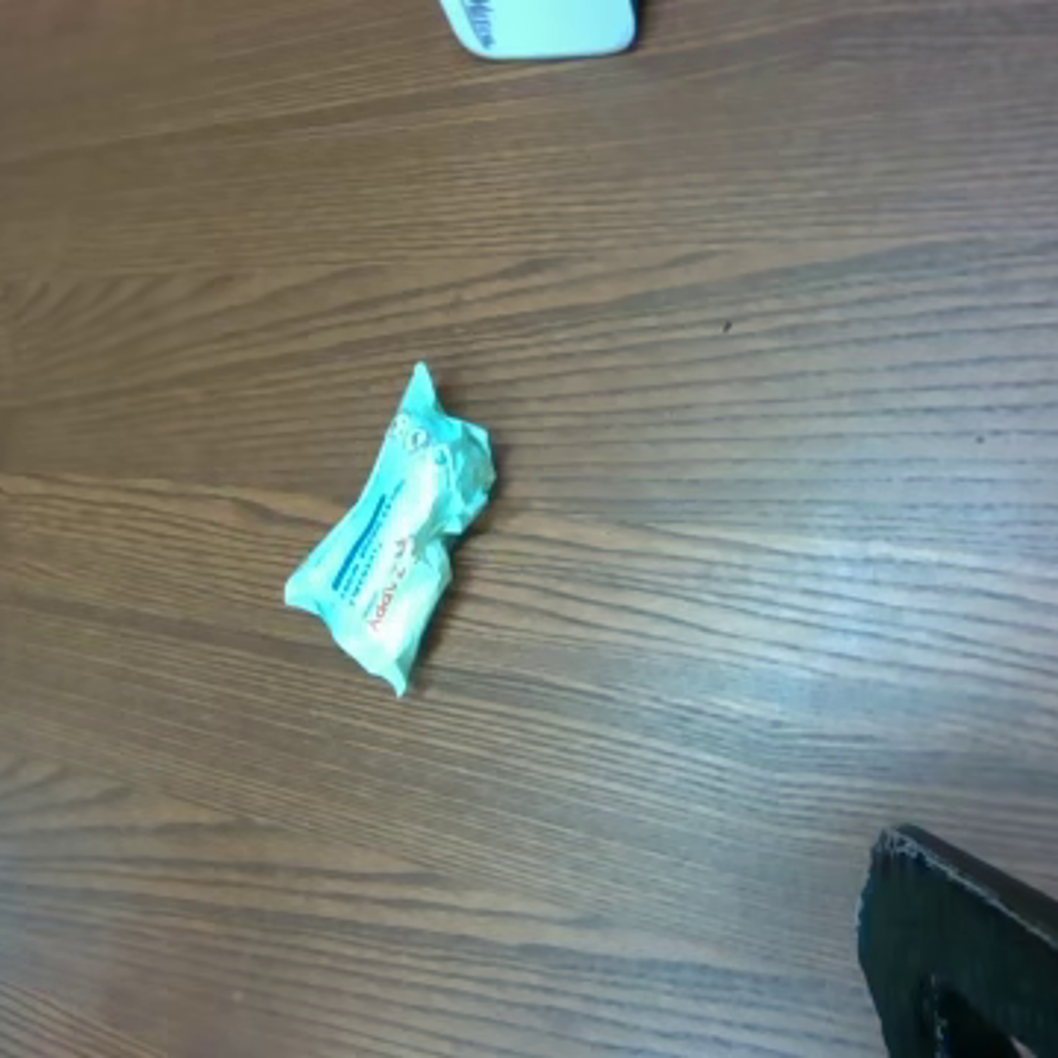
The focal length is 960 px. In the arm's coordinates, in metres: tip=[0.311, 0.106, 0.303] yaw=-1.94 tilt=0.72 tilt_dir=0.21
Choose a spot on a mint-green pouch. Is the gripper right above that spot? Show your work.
Mint-green pouch: at (365, 583)
Going straight down, the gripper lands at: (742, 732)
Offset right in the picture ~ -0.151 m
Offset up in the picture ~ 0.062 m
Picture right, in the arm's axes = (cos(yaw), sin(yaw)) = (cos(-1.94), sin(-1.94)) = (-0.361, -0.933)
Picture up, in the arm's axes = (-sin(yaw), cos(yaw)) = (0.933, -0.361)
Move = offset right * picture right + offset up * picture up = -0.151 * (-0.361, -0.933) + 0.062 * (0.933, -0.361) = (0.112, 0.119) m
Goal = tip + move = (0.311, 0.106) + (0.112, 0.119) = (0.423, 0.225) m
Distance to move = sqrt(0.112**2 + 0.119**2) = 0.163 m
Lined up (within 0.02 m)? 0.163 >= 0.02, so no
